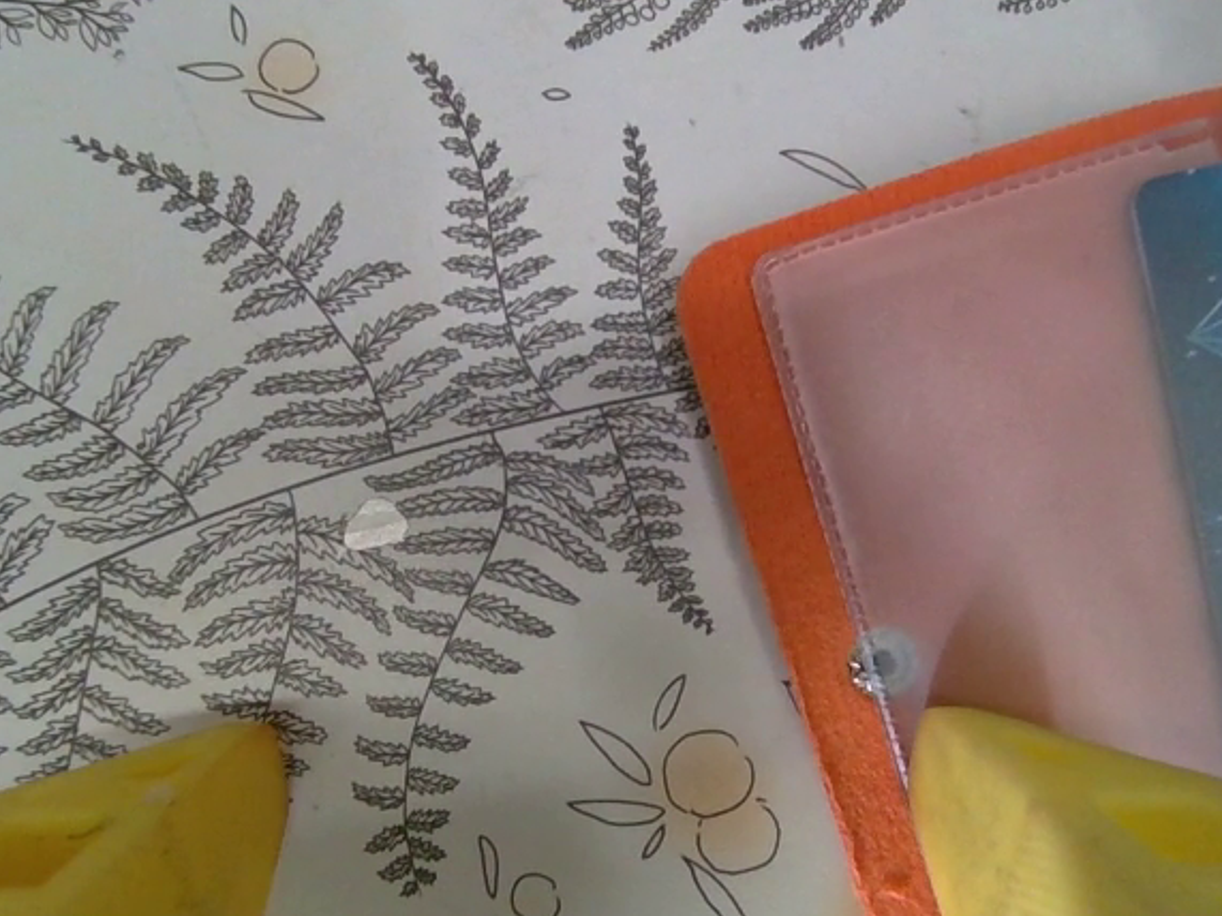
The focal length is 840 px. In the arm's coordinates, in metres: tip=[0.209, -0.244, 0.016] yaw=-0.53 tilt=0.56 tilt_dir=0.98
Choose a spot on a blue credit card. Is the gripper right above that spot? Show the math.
Blue credit card: pixel (1199, 215)
Where the gripper would land: (595, 750)
Error right in the picture: about 0.068 m
Error up in the picture: about 0.060 m
Picture right, in the arm's axes = (cos(yaw), sin(yaw)) = (cos(-0.53), sin(-0.53)) = (0.863, -0.506)
Picture up, in the arm's axes = (-sin(yaw), cos(yaw)) = (0.506, 0.863)
Move = error right * picture right + error up * picture up = 0.068 * (0.863, -0.506) + 0.060 * (0.506, 0.863) = (0.089, 0.017) m
Goal = tip + move = (0.209, -0.244) + (0.089, 0.017) = (0.298, -0.227) m
Length of the move = sqrt(0.089^2 + 0.017^2) = 0.091 m
Lined up (within 0.02 m)? 0.091 >= 0.02, so no
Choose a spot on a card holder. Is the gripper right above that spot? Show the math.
Card holder: pixel (923, 354)
Where the gripper would land: (595, 750)
Error right in the picture: about 0.037 m
Error up in the picture: about 0.045 m
Picture right, in the arm's axes = (cos(yaw), sin(yaw)) = (cos(-0.53), sin(-0.53)) = (0.863, -0.506)
Picture up, in the arm's axes = (-sin(yaw), cos(yaw)) = (0.506, 0.863)
Move = error right * picture right + error up * picture up = 0.037 * (0.863, -0.506) + 0.045 * (0.506, 0.863) = (0.055, 0.020) m
Goal = tip + move = (0.209, -0.244) + (0.055, 0.020) = (0.264, -0.224) m
Length of the move = sqrt(0.055^2 + 0.020^2) = 0.059 m
Lined up (within 0.02 m)? 0.059 >= 0.02, so no
